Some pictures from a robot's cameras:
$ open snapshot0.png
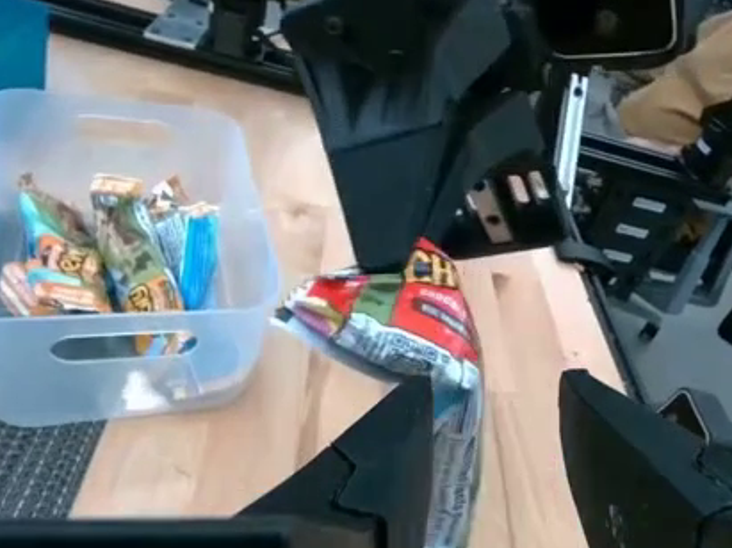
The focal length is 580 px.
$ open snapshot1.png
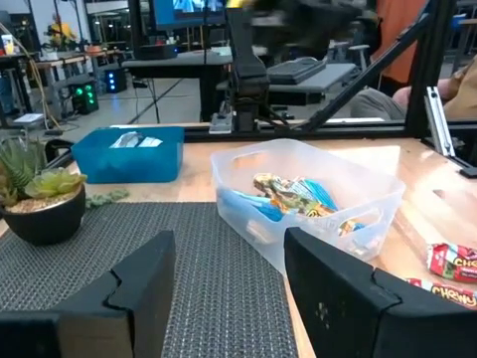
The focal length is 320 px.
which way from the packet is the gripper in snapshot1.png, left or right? left
